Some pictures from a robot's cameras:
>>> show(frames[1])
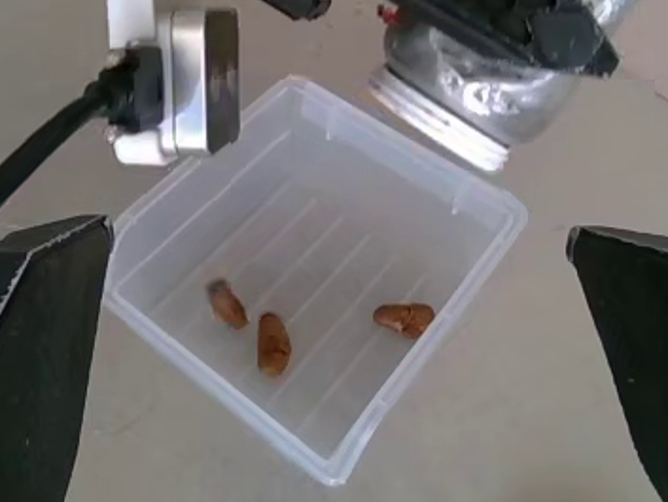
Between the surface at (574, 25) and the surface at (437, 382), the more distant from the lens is the surface at (437, 382).
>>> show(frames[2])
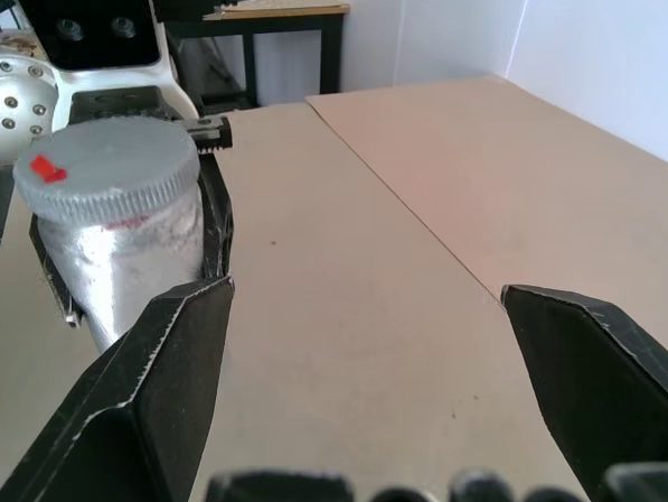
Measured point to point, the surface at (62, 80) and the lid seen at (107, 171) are 3.3 in apart.
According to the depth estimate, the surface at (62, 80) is 6.4 in from the camera.
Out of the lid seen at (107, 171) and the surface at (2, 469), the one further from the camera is the surface at (2, 469).
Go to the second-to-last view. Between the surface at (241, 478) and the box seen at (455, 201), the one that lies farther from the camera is the box seen at (455, 201).
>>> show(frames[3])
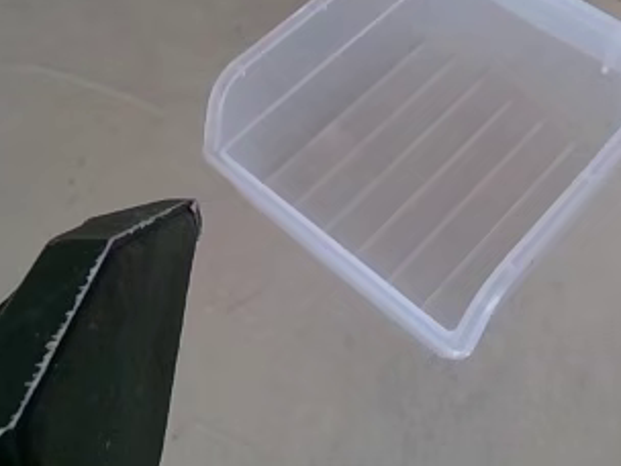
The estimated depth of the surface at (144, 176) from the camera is 10.3 in.
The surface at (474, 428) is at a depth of 8.4 in.
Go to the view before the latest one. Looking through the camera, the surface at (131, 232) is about 4.3 in away.
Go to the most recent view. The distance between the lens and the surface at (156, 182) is 10.2 in.
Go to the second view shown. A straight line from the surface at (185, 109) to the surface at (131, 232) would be 3.7 in long.
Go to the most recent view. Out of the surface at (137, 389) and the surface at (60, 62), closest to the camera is the surface at (137, 389).
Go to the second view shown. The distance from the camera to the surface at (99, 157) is 4.5 in.
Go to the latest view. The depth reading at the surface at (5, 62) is 11.3 in.
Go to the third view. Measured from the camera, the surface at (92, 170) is 10.4 in away.
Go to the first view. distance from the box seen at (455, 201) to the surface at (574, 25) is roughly 4.6 in
